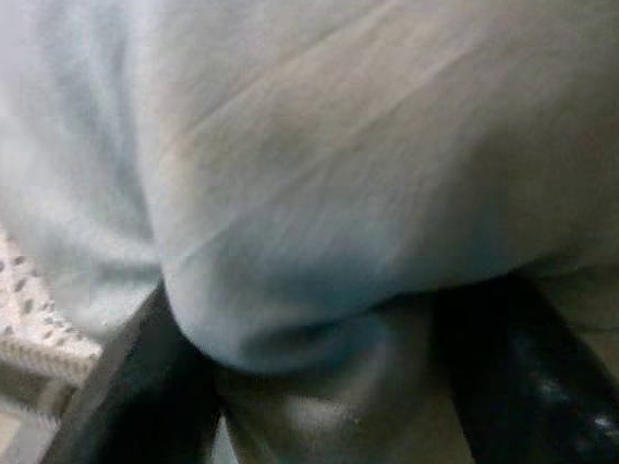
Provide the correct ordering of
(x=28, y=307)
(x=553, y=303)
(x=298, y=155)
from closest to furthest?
(x=298, y=155), (x=553, y=303), (x=28, y=307)

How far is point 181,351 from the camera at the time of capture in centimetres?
6.1

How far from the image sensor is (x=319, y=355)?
0.215 ft

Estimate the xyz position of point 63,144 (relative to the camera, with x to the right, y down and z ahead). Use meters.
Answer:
(-0.048, -0.017, 0.086)

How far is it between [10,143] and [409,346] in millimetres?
99

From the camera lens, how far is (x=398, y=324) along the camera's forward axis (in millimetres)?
65

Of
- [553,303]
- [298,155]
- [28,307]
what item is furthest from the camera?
[28,307]

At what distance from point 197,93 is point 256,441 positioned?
0.189 ft

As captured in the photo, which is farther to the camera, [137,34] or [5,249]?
[5,249]

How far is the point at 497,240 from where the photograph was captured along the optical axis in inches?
2.35

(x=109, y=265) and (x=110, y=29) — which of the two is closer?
(x=110, y=29)

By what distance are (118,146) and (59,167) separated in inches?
0.97

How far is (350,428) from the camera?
0.069 metres

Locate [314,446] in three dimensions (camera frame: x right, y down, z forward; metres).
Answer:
(0.001, 0.035, 0.071)

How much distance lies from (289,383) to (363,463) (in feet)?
0.065

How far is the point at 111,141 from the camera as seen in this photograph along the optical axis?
0.248 ft

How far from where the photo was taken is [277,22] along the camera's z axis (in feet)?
0.178

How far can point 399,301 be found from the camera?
0.210 ft

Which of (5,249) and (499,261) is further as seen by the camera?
(5,249)

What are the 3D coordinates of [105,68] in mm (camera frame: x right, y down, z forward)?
(-33, -26, 70)

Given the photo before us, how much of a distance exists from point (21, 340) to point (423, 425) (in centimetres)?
23.5

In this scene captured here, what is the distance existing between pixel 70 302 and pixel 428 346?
0.266 ft

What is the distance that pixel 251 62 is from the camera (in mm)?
54
